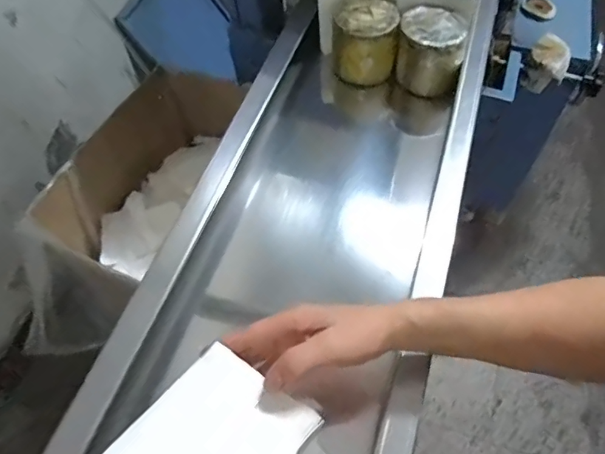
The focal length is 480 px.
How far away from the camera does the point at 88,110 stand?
1368 millimetres

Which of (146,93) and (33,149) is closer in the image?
(146,93)

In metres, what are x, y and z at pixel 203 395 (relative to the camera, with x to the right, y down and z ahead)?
(-0.077, 0.132, 0.390)

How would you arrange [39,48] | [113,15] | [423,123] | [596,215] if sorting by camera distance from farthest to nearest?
[596,215], [113,15], [39,48], [423,123]

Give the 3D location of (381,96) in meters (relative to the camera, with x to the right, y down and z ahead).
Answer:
(0.125, -0.204, 0.730)

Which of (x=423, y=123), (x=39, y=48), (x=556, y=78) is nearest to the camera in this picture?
(x=423, y=123)

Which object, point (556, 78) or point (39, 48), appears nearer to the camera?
point (556, 78)

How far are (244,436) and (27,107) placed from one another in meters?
1.182

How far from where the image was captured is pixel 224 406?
0.387 metres

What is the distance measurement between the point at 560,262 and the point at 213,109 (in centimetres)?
136.3

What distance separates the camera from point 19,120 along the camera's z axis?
124.7cm

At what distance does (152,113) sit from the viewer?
1.057 meters

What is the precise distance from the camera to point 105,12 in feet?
4.466

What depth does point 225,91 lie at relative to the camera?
3.531 feet

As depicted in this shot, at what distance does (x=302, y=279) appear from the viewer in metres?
1.677

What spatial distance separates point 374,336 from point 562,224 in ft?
5.135

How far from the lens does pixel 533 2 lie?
1.016 meters

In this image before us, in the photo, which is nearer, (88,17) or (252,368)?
(252,368)

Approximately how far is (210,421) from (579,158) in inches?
63.11

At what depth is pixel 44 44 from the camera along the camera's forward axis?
1222mm

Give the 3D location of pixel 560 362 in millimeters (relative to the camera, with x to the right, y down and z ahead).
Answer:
(211, 111, 381)

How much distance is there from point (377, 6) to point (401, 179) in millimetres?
736

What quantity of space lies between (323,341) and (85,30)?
126.7 cm
